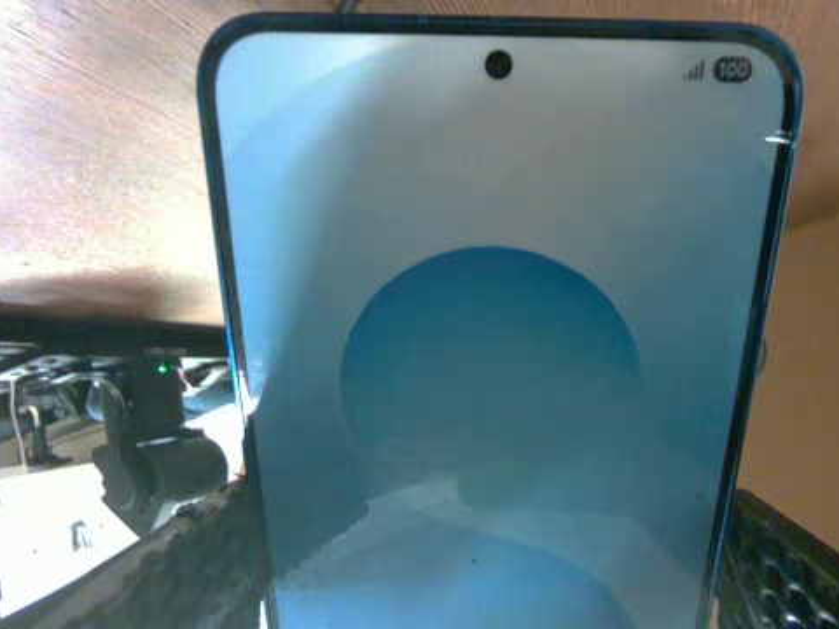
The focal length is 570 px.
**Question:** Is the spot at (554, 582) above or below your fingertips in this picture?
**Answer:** below

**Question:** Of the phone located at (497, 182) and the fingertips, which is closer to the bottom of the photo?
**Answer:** the fingertips

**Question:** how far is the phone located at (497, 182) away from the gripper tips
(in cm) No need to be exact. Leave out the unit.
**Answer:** 6

